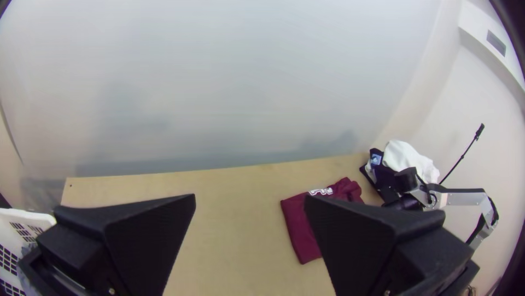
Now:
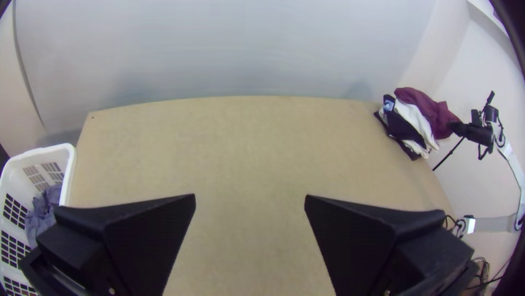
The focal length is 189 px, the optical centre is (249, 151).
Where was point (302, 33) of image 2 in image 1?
[290, 89]
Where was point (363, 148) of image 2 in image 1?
hidden
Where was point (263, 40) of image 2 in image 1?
[247, 100]
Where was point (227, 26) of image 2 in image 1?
[207, 86]
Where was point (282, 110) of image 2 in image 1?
[265, 182]
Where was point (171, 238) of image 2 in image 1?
on the gripper
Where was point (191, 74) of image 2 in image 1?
[170, 136]
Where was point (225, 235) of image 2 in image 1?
out of view
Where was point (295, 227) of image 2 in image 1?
out of view
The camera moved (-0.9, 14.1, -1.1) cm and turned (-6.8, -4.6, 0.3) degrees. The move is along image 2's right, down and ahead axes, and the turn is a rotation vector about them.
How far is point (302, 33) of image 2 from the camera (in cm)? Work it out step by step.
In image 1: (290, 89)
Lens distortion: too large to triangulate
Estimated depth ≈ 53.7 cm
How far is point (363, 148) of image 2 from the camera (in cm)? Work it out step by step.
In image 1: hidden, so can't triangulate
Estimated depth ≈ 50.0 cm
